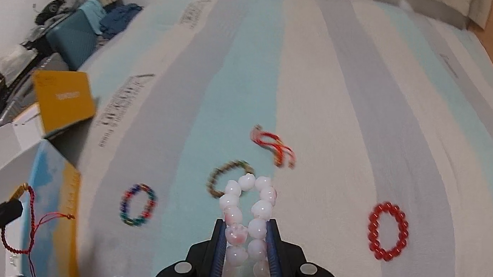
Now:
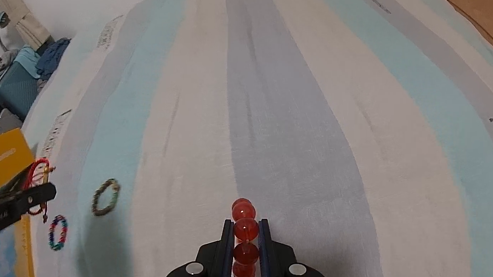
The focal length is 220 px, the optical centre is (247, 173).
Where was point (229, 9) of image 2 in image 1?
[332, 32]
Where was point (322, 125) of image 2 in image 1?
[427, 162]
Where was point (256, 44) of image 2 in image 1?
[368, 76]
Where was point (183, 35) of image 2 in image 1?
[293, 42]
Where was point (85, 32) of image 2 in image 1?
[162, 5]
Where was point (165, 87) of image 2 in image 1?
[289, 87]
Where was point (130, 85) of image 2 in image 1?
[241, 71]
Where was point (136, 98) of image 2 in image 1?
[255, 86]
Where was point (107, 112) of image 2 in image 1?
[216, 89]
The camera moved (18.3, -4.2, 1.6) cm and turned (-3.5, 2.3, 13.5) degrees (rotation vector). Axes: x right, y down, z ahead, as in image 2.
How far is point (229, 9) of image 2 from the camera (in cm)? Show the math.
Match in image 1: (332, 32)
Lens distortion: too large to triangulate
Depth ≈ 51.0 cm
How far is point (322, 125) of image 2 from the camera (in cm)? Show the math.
Match in image 1: (427, 162)
Lens distortion: too large to triangulate
Depth ≈ 27.6 cm
